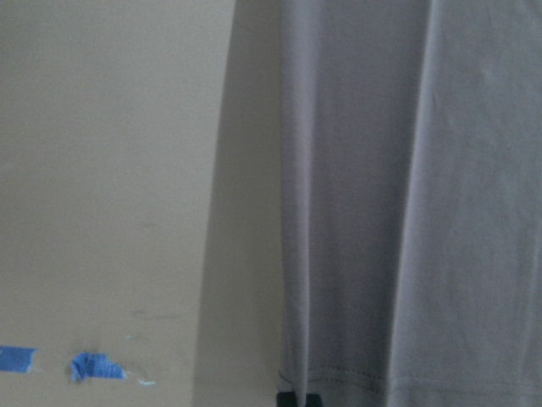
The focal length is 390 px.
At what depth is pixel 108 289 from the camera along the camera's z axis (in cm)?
17.6

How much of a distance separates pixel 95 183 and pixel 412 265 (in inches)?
6.55

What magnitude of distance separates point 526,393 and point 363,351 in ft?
0.37

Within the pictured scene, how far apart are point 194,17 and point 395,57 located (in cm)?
11.2

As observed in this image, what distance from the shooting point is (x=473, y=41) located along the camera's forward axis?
237mm

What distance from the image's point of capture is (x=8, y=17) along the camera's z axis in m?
0.17

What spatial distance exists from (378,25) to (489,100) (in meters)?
0.08

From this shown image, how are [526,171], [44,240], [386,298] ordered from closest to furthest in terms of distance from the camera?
[44,240]
[386,298]
[526,171]

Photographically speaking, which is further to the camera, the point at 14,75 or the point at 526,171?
the point at 526,171

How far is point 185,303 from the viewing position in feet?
0.60

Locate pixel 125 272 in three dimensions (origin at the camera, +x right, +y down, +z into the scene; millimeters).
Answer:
(-66, 30, 178)

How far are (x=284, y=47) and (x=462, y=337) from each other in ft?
0.61

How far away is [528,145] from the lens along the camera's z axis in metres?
0.24

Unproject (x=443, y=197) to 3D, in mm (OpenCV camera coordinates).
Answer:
(98, -5, 224)

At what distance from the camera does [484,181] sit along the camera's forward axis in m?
0.23

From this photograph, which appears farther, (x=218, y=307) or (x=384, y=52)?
(x=384, y=52)

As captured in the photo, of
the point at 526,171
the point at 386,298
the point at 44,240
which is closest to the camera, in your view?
the point at 44,240

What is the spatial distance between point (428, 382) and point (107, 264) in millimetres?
178

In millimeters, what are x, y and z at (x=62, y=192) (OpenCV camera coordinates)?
(-92, -6, 173)

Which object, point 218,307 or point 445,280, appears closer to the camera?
point 218,307

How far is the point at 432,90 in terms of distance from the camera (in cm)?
22.7

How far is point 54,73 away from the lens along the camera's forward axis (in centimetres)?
17.4

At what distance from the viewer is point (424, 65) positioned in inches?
8.91
